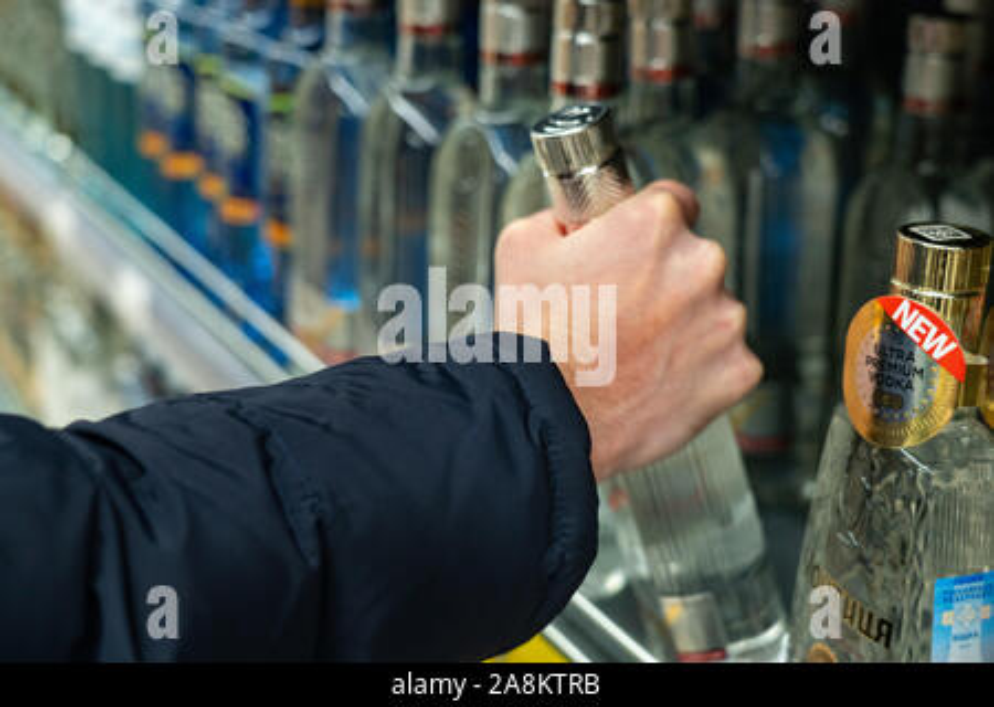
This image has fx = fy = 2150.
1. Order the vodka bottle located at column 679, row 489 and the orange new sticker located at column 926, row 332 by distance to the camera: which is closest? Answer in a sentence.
From the camera's viewpoint, the closer of the vodka bottle located at column 679, row 489 and the orange new sticker located at column 926, row 332 is the orange new sticker.
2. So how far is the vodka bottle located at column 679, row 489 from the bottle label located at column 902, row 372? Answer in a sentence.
The distance of the vodka bottle located at column 679, row 489 from the bottle label located at column 902, row 372 is about 20.0 cm.
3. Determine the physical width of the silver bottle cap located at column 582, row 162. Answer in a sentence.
The silver bottle cap located at column 582, row 162 has a width of 3.8 cm.
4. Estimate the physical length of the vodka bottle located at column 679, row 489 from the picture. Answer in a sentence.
End to end, the vodka bottle located at column 679, row 489 spans about 28.8 cm.
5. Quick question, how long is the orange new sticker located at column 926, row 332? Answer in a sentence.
At its longest, the orange new sticker located at column 926, row 332 measures roughly 4.5 cm.
